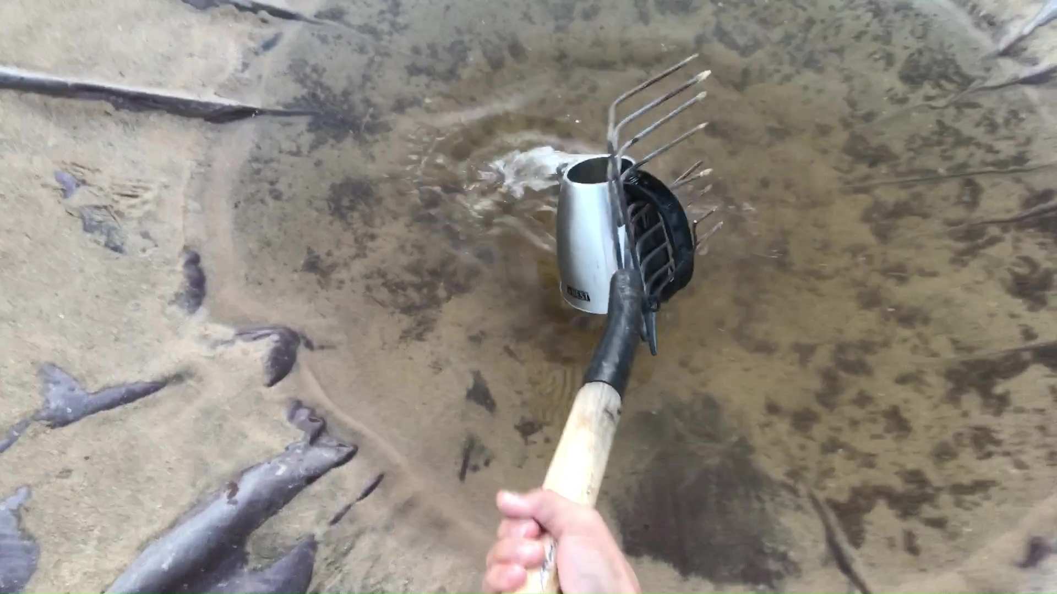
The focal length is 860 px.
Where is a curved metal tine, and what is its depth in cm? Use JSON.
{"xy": [662, 120], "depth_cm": 97.6}
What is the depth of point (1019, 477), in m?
0.868
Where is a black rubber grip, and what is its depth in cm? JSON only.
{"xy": [619, 333], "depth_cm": 87.0}
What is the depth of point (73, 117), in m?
1.069
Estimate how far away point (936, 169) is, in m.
1.094
